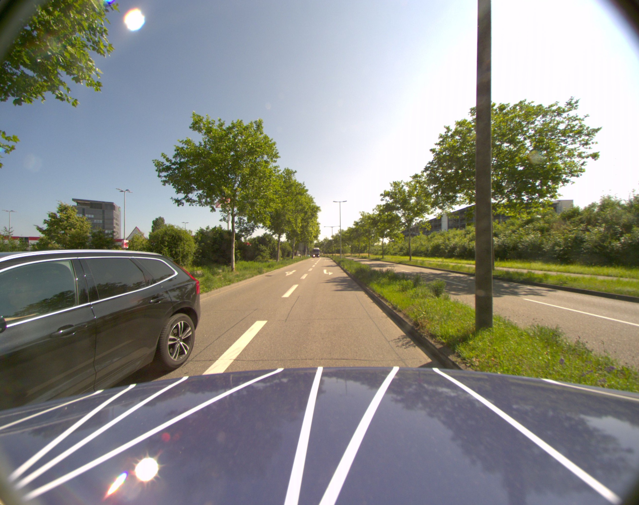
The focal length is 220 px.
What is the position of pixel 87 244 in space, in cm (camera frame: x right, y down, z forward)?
(-1357, -62, 1303)

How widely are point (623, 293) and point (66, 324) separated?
13.9m

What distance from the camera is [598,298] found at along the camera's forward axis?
7873mm

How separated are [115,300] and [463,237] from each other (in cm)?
4911

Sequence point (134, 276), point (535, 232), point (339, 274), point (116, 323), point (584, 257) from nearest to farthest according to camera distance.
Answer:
point (116, 323)
point (134, 276)
point (339, 274)
point (584, 257)
point (535, 232)

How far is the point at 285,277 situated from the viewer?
51.5 feet

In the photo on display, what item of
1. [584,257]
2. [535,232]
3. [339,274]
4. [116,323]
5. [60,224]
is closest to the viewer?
[116,323]

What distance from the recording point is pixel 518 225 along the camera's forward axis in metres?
32.7

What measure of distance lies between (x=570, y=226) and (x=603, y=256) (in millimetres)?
6603

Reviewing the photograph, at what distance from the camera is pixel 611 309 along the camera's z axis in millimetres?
6654

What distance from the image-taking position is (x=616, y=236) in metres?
19.4

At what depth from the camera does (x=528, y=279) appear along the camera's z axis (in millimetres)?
11358

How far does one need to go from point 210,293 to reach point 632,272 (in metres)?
24.7

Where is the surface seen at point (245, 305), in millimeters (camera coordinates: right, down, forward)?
(-2499, 1688, 7496)

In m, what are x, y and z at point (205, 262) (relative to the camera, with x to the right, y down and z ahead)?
(-13.40, 0.89, 26.12)

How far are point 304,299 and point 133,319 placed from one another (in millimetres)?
5881

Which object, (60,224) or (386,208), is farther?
(386,208)

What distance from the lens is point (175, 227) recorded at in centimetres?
1901

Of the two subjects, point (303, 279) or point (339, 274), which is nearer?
point (303, 279)

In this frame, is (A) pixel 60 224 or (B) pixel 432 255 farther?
(B) pixel 432 255

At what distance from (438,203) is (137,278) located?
19629 millimetres

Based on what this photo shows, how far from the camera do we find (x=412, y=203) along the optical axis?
32555 mm

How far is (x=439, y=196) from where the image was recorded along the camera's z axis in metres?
17.5
